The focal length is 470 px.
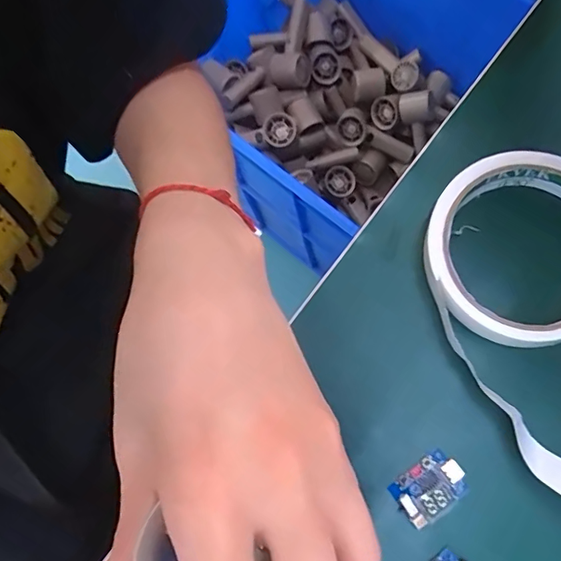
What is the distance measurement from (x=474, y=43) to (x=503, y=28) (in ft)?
0.233

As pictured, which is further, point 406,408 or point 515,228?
point 515,228

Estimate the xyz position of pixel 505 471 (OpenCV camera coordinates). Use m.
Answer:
(0.095, 0.080, 0.178)

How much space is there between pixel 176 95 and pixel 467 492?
25.7 cm

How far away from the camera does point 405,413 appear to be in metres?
0.203

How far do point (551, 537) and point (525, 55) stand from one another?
230 mm

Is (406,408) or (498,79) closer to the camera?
(406,408)

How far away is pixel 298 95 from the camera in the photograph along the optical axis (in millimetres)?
884

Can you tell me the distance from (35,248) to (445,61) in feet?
2.627

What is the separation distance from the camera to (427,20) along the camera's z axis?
0.861 metres

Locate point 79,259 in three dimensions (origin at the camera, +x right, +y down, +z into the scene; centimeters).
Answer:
(-14.4, -1.2, 38.7)

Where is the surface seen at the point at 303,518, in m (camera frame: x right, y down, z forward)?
(0.007, 0.069, 0.130)

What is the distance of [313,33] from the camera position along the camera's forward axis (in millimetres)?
912

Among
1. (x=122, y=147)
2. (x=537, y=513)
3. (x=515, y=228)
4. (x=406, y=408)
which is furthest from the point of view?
(x=122, y=147)

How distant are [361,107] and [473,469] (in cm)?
86.0

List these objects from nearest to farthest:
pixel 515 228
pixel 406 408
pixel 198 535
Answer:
pixel 198 535 → pixel 406 408 → pixel 515 228

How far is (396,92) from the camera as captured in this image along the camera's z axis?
34.60 inches

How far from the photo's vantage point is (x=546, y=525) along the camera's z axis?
0.539 ft

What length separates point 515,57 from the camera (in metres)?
0.241

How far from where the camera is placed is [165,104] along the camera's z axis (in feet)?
0.925

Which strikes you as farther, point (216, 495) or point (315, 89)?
point (315, 89)

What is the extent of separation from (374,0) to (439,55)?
15.7 cm

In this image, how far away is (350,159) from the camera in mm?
902
